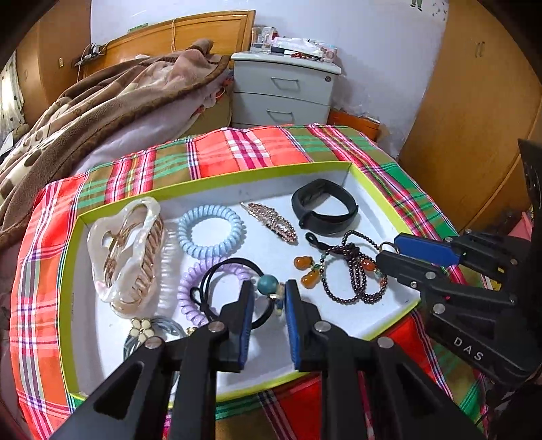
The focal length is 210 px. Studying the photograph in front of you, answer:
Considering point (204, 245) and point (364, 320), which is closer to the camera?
point (364, 320)

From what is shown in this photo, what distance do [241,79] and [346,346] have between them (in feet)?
2.810

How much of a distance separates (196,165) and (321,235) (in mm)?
148

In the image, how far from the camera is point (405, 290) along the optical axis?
0.152 metres

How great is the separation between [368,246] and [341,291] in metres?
0.058

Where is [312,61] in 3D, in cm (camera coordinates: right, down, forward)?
(16.4, -63.6, 56.5)

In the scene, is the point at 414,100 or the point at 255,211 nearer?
the point at 255,211

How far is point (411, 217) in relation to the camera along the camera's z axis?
0.204 meters

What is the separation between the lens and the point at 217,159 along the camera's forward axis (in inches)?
8.60

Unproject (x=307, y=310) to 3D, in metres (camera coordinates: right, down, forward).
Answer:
(0.019, 0.036, 0.092)

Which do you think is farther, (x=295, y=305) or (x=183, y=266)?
(x=183, y=266)

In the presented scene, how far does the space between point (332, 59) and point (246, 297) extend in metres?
1.107

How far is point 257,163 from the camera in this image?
0.735 ft

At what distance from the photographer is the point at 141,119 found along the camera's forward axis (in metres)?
0.363

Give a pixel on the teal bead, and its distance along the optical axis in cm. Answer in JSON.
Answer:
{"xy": [268, 283], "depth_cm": 12.9}

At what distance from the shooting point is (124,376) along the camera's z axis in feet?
0.147

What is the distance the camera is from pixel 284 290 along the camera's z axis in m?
0.126

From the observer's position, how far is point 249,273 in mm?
150

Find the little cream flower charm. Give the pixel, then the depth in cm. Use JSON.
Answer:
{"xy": [144, 327], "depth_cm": 10.4}

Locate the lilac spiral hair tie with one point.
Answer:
[184, 296]
